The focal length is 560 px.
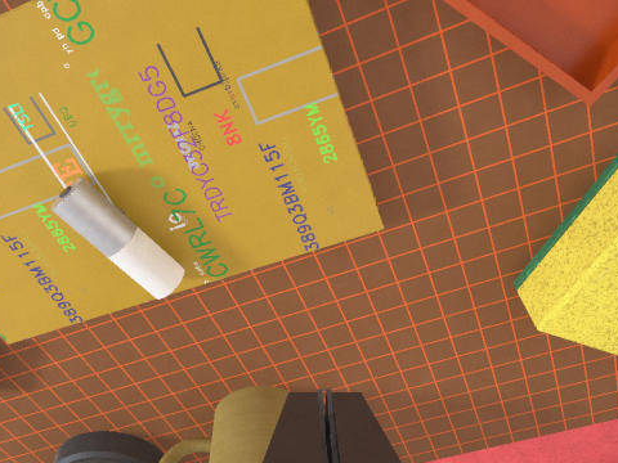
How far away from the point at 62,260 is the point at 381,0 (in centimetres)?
20.6

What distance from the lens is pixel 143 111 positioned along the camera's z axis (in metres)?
0.248

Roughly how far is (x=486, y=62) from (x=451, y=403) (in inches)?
9.70

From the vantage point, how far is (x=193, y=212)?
0.918ft

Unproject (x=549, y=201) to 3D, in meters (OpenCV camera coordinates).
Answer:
(0.130, -0.016, 0.313)

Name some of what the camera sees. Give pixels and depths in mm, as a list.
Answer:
- book [125, 118]: 250 mm
- battery [117, 238]: 263 mm
- sponge [614, 260]: 286 mm

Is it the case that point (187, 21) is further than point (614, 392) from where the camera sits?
No

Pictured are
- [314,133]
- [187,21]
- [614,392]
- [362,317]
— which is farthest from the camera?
[614,392]

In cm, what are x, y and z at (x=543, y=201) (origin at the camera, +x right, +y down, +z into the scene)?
(12.7, -1.6, 31.3)

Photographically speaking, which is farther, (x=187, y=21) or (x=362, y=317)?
(x=362, y=317)

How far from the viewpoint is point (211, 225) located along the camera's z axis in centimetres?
28.5

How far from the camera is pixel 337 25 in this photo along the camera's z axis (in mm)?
253

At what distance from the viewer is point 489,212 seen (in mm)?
315

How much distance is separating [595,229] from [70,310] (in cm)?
28.6

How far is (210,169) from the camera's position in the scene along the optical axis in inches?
10.48

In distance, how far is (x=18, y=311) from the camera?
312 millimetres

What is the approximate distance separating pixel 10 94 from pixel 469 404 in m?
0.350

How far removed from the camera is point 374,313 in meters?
0.355
